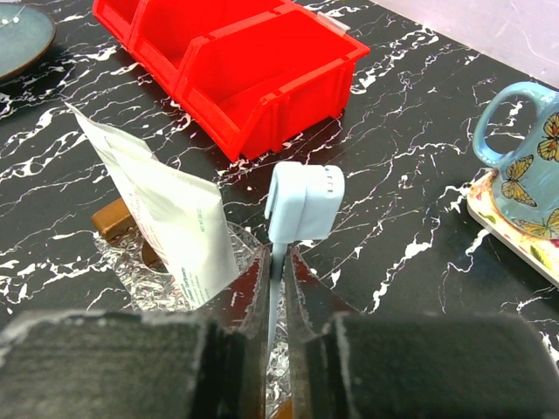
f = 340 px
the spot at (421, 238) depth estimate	31.9 centimetres
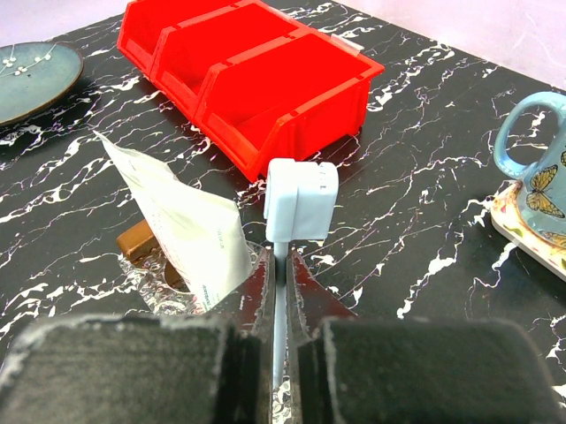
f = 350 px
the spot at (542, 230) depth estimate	30.6 centimetres
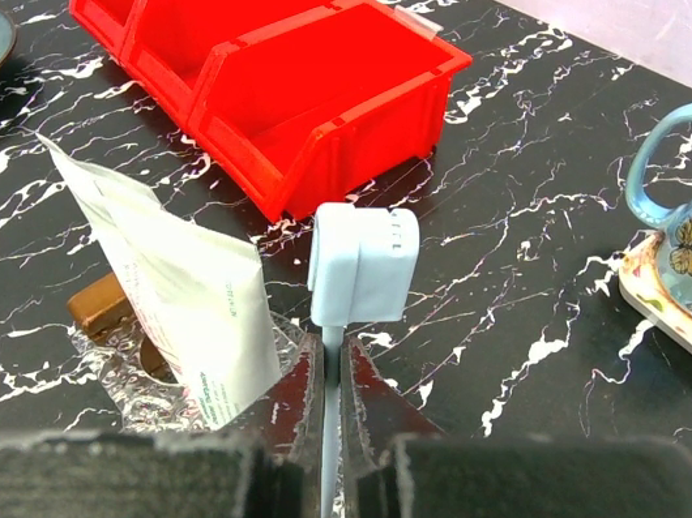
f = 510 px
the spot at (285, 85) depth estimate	42.2 centimetres
